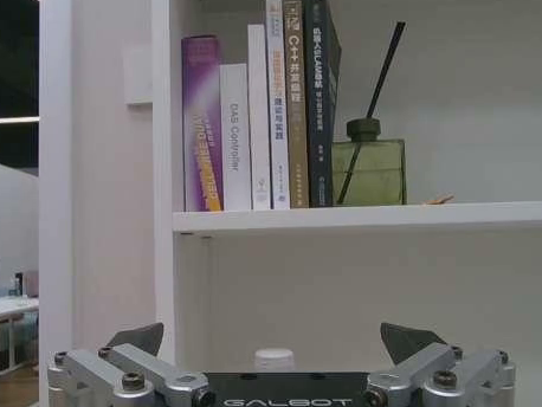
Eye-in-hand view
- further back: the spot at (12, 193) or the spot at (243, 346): The spot at (12, 193)
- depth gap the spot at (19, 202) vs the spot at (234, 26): 4423 millimeters
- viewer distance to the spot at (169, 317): 436 millimeters
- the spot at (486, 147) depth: 695 millimeters
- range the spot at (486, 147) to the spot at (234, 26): 412 millimeters
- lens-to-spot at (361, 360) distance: 664 millimeters
